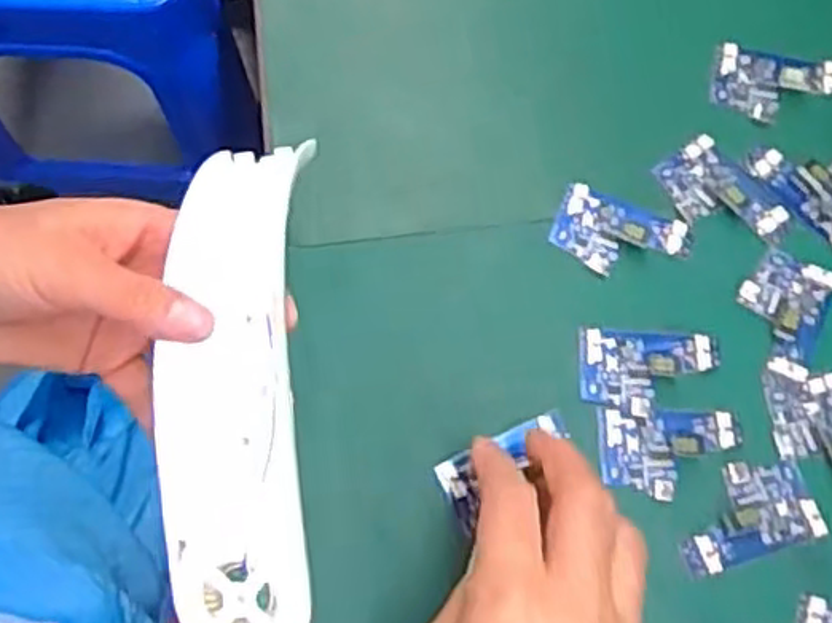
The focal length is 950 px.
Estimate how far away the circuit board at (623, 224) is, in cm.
42.5
